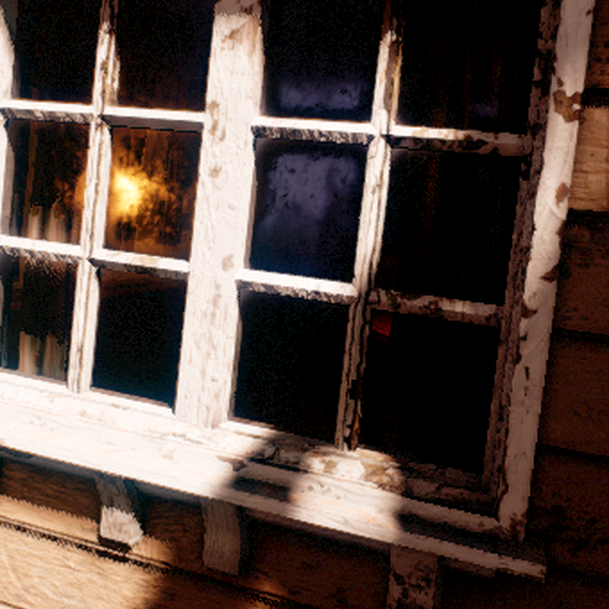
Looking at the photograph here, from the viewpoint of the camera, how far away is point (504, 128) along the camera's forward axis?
3.80ft

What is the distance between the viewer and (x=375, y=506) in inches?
44.1

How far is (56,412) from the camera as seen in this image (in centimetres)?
138

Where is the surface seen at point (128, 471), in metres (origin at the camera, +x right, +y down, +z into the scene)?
(-0.35, 0.33, 1.23)

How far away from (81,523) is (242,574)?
0.41 metres

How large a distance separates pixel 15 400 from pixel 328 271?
518 centimetres

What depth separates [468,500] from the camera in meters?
1.10

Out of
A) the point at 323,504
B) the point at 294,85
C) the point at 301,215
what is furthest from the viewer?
the point at 301,215

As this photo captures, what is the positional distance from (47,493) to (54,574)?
0.19 m

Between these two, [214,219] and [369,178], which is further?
[214,219]

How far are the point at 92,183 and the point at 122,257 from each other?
188 mm

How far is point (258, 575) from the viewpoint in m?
1.26

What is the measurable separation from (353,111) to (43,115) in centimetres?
675

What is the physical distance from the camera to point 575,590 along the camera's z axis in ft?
3.47

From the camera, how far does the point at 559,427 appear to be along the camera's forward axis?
1.02 meters

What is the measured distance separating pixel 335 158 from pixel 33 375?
6729mm

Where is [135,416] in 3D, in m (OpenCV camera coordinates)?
(-0.37, 0.24, 1.35)

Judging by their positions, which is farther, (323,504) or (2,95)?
(2,95)

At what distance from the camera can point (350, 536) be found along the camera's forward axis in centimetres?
113

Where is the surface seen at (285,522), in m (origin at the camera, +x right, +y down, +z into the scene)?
(-0.03, 0.42, 1.17)

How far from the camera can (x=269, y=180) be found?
6.15 meters

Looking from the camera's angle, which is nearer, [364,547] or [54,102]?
[364,547]

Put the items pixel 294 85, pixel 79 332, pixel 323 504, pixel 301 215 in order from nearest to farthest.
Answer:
pixel 323 504
pixel 79 332
pixel 294 85
pixel 301 215
